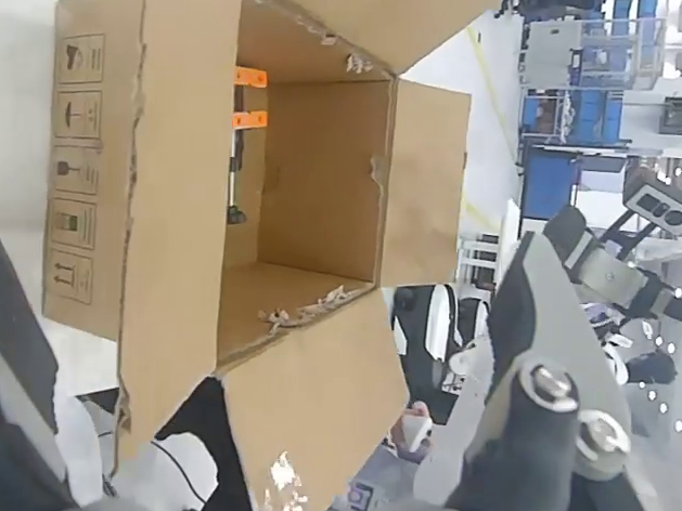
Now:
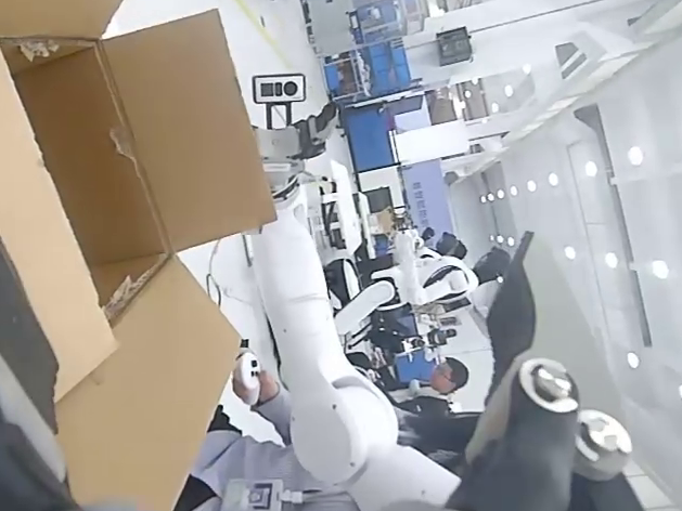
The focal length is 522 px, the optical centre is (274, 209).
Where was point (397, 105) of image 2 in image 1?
[591, 161]
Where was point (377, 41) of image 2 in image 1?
[594, 88]
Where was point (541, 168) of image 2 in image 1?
out of view
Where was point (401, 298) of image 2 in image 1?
hidden
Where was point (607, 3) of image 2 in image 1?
out of view
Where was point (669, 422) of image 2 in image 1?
out of view
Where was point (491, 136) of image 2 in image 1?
out of view
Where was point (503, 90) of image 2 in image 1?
out of view
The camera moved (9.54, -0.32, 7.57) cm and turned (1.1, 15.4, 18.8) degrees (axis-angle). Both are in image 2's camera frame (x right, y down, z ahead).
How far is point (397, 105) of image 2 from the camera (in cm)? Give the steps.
Match in image 1: (591, 161)
Lens distortion: small
Corrected for the turn = (591, 161) rotated by (-1.1, -15.4, -18.8) degrees = (398, 108)
Shift in y = 108 - 105 = 3 px, too small to triangulate
Depth by eye ≈ 763.3 cm
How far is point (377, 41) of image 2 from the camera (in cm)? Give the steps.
Match in image 1: (594, 88)
Lens distortion: too large to triangulate
Depth by eye ≈ 722.1 cm
